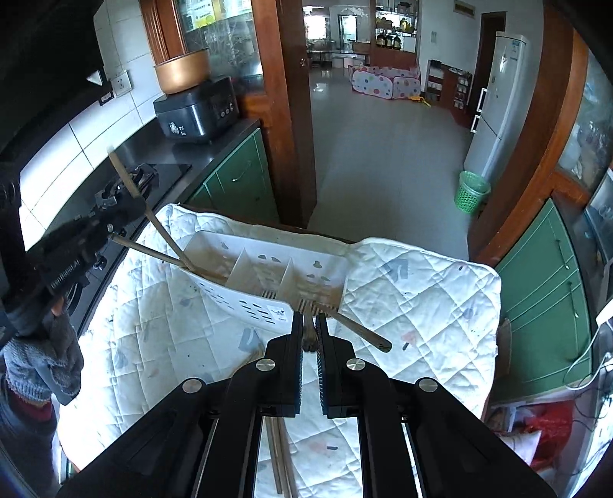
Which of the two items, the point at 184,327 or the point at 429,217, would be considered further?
the point at 429,217

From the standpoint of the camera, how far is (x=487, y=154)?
4.029 feet

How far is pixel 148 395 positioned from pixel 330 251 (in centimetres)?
41.9

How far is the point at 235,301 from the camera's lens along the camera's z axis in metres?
0.270

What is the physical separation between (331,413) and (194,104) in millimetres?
887

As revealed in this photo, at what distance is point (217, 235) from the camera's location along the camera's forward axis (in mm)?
279

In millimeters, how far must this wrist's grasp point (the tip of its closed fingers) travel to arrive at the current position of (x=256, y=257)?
172

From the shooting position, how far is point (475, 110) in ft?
7.731

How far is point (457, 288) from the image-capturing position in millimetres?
342

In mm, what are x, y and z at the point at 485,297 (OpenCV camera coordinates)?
(316, 65, 321)

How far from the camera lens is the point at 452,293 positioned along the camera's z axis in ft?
1.112

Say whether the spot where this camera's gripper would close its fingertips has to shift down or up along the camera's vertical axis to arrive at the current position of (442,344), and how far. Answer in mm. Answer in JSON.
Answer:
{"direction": "down", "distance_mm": 93}

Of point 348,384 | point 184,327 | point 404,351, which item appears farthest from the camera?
point 184,327

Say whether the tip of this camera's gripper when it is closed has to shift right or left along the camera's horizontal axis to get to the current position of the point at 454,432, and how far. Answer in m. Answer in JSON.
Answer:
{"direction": "right", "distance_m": 0.039}

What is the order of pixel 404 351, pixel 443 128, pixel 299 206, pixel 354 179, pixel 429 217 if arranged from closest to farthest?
pixel 404 351
pixel 299 206
pixel 429 217
pixel 354 179
pixel 443 128

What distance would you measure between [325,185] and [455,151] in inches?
63.58

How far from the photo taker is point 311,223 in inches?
60.29

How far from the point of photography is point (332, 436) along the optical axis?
0.254 metres

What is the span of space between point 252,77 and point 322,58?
4.273 metres

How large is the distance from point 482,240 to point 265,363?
4.840ft

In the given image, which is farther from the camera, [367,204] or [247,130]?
[367,204]

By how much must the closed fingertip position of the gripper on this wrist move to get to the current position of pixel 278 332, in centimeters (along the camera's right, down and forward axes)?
(-4.2, 7.2, 21.5)

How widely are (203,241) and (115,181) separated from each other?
725mm

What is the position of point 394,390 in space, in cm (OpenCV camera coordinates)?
(2.7, 3.9, 6.1)

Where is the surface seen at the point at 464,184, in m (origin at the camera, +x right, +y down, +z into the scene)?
(1.149, -0.550, 1.362)

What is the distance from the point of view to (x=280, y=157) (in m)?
1.038

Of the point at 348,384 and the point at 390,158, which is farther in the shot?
the point at 390,158
